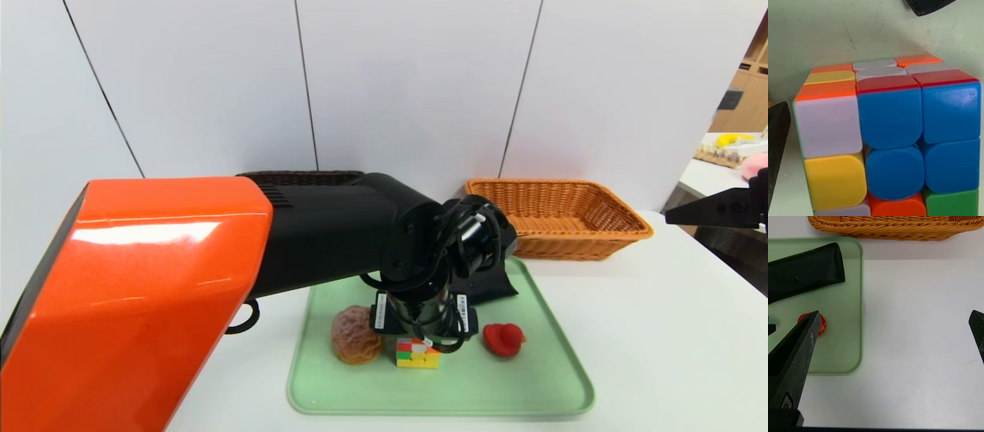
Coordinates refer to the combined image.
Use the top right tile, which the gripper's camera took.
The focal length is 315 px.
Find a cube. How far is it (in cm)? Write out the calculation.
Pixel: (889, 152)
Opposite edges: (866, 176), (924, 170)
Span in pixels = √((924 - 866)² + (176 - 170)²) = 58 px
Real span ≈ 1.8 cm
Depth = focal length · real span / span in pixels = 315 · 1.8 / 58 = 9.8 cm
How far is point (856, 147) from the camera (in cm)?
9.5
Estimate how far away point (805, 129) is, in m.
0.091
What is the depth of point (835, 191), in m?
0.099
